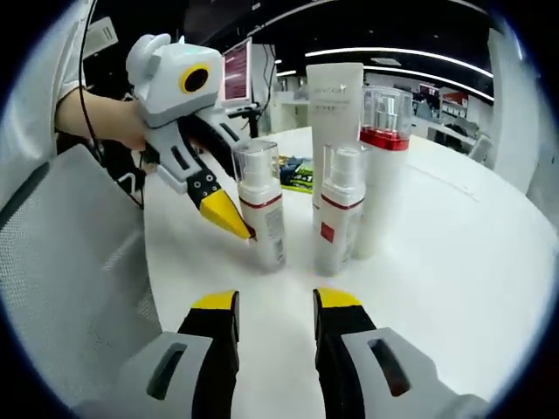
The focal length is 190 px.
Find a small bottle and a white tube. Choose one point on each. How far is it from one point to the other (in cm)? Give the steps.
Small bottle: at (255, 157), depth ≈ 11.7 cm
White tube: at (334, 83), depth ≈ 13.0 cm
Difference across the image ≈ 10.2 cm
Depth difference = 13.0 - 11.7 = 1.3 cm
Distance = sqrt(difference across the image^2 + depth difference^2) = sqrt(10.2^2 + 1.3^2) = 10.3 cm
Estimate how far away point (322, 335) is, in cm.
6.6
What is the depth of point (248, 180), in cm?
12.8
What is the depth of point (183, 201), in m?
0.321
